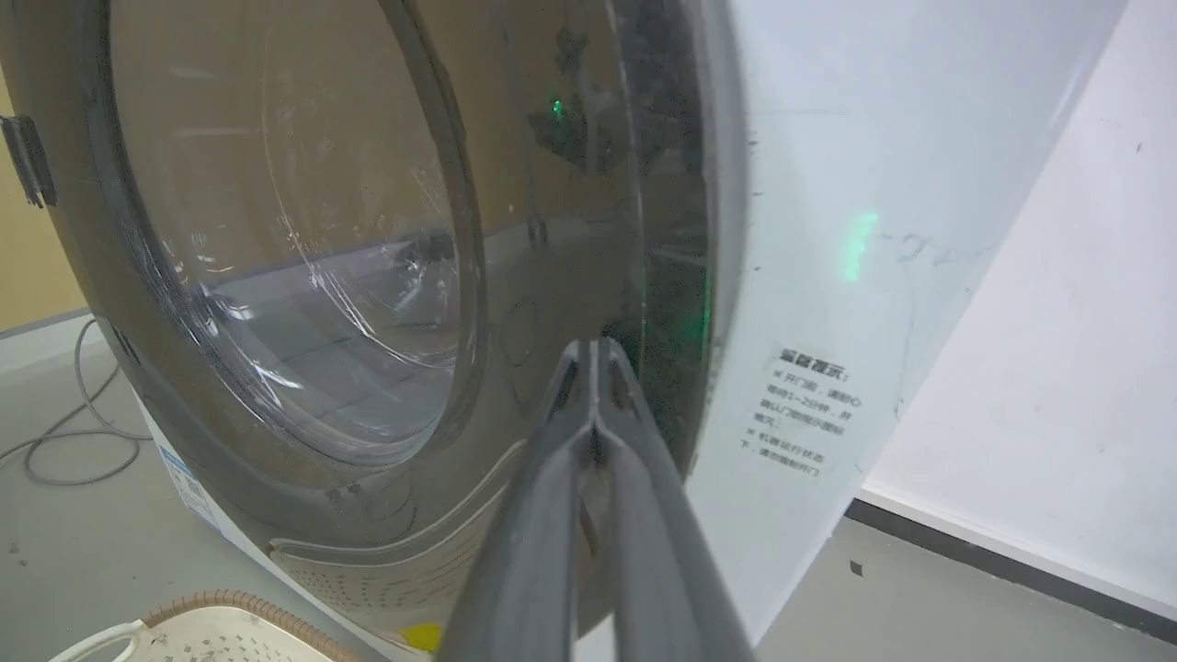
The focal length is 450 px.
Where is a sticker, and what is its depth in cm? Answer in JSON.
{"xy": [806, 403], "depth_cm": 15.7}
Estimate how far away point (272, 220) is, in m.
0.311
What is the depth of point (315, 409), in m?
0.304
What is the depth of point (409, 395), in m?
0.285
